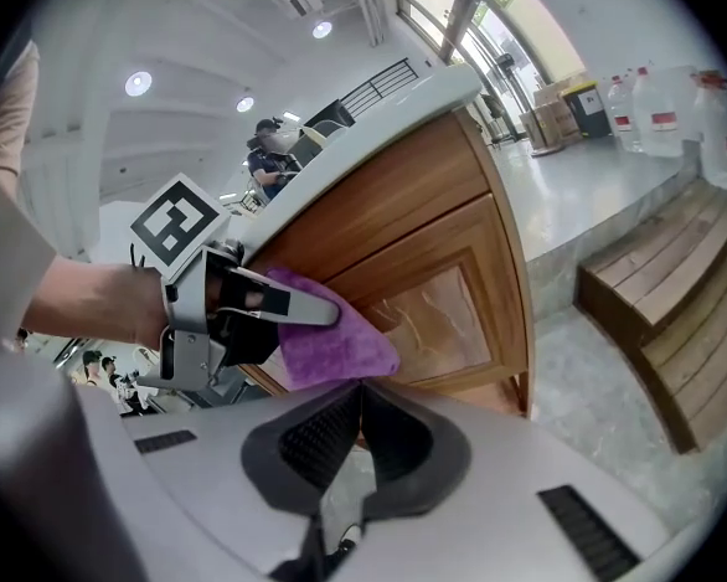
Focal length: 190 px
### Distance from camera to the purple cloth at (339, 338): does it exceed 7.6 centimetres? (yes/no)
yes

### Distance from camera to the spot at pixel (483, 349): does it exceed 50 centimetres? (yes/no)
no

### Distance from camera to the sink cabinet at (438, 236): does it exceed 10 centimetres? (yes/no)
yes

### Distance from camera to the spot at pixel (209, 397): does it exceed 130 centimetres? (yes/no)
no

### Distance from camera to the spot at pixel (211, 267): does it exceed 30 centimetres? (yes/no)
no

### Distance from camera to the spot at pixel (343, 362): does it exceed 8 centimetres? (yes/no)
yes

